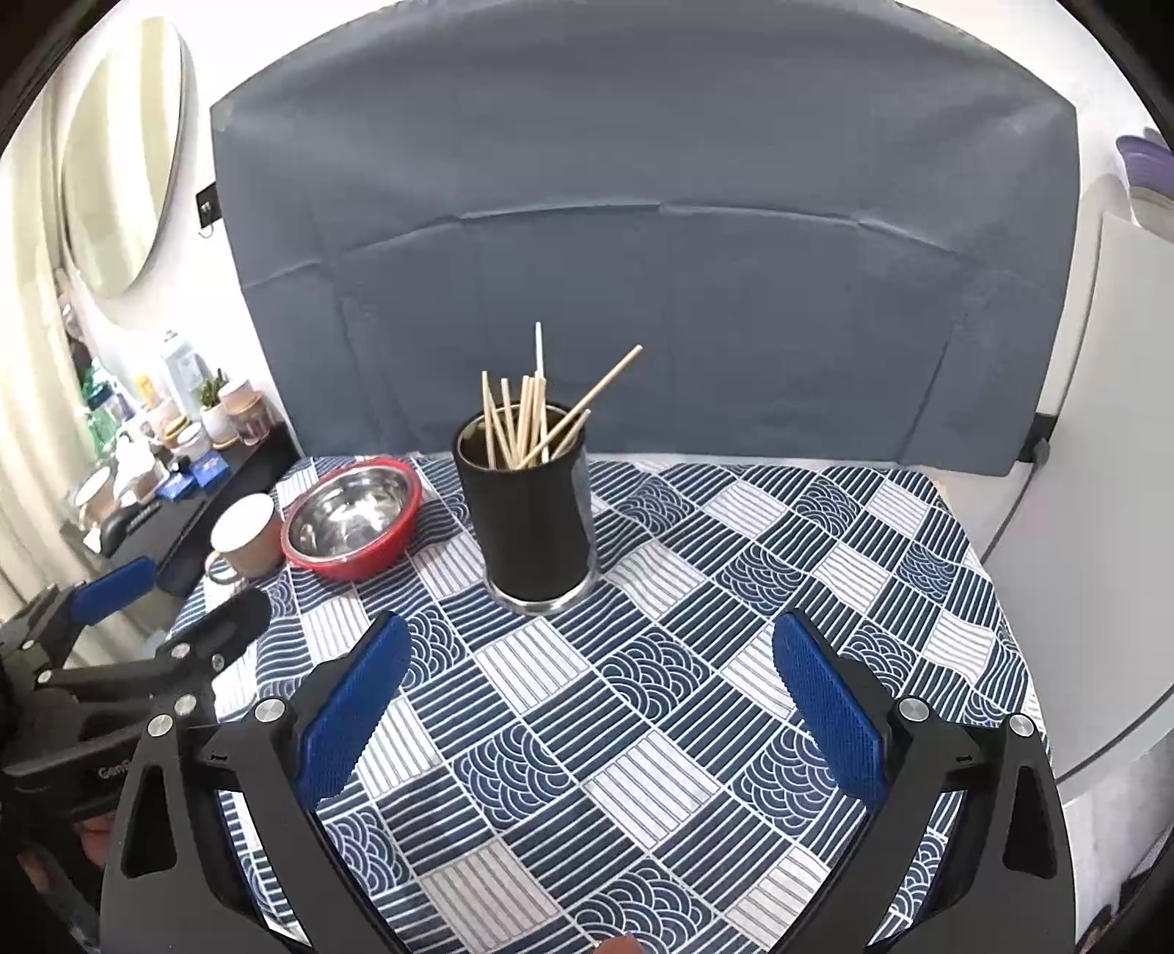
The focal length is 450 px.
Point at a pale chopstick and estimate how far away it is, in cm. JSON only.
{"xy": [569, 442], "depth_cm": 35.3}
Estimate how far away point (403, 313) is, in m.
0.484
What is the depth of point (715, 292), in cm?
42.6
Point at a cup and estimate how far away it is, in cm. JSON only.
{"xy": [532, 518], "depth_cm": 34.8}
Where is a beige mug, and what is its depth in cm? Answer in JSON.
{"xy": [246, 534], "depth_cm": 41.8}
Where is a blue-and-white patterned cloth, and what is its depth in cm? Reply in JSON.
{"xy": [609, 766], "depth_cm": 29.4}
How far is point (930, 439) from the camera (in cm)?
48.4
